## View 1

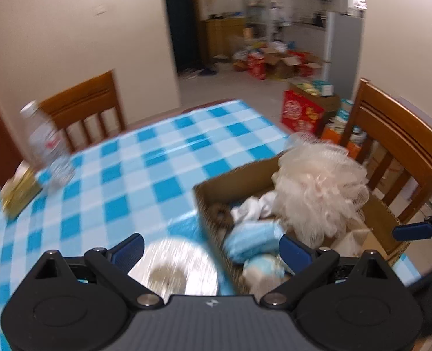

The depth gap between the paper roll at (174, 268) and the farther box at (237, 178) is 13.2 cm.
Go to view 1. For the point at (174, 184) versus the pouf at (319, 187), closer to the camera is the pouf at (319, 187).
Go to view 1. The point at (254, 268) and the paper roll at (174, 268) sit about 9.7 cm from each other.
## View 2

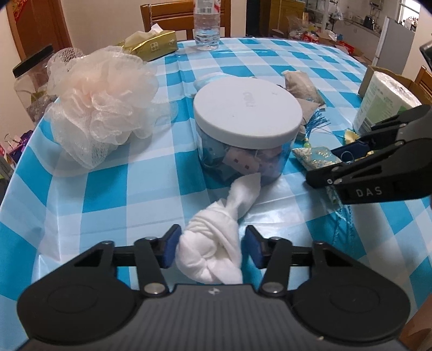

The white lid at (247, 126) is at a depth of 14.6 cm.
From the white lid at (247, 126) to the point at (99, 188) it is 16.8 cm.
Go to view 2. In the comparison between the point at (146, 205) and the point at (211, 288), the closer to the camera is the point at (211, 288).
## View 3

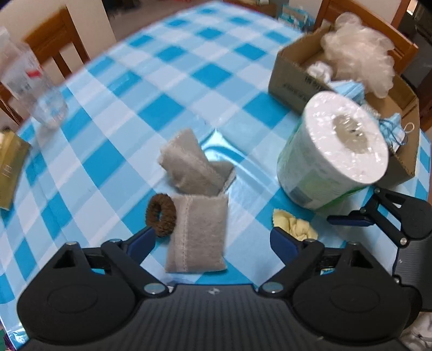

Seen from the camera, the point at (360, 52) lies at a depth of 20.2 cm.
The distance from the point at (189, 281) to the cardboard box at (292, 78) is 28.4 cm.
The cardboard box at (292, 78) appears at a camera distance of 23.2 cm.
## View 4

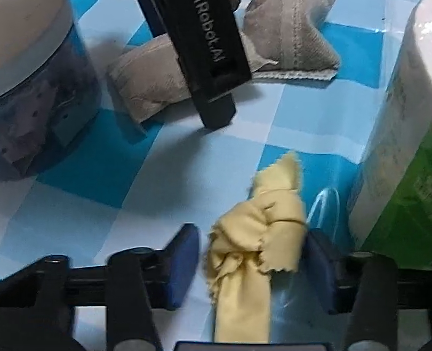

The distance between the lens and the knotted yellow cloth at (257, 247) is 14.9 cm.
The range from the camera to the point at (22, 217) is 18.9 cm.
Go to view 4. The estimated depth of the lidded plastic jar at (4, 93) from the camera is 15.6 cm.
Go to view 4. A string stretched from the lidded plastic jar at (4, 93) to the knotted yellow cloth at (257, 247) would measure 12.6 cm.
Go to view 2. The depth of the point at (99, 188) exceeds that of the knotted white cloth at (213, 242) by 7.0 cm.
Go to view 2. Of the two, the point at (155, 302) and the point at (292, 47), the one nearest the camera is the point at (155, 302).
